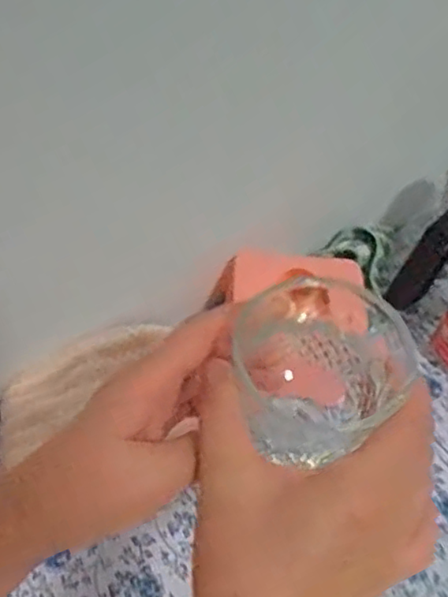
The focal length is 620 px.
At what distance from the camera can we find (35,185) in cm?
42.0

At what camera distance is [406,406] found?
0.229 meters

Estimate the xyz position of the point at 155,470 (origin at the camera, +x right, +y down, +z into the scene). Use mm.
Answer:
(-26, 66, 231)

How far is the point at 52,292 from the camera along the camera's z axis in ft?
1.738

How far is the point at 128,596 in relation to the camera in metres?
0.416

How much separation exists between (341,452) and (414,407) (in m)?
0.032

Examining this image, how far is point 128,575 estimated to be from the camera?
426 millimetres

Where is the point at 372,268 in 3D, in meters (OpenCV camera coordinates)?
(0.134, -0.025, 0.587)

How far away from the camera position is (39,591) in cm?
41.2

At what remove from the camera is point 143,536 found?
444mm

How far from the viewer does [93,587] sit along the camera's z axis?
16.43 inches

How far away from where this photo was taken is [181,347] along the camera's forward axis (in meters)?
0.252

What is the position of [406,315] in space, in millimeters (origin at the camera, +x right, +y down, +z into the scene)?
(171, 19, 608)

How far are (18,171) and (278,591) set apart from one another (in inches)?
11.80
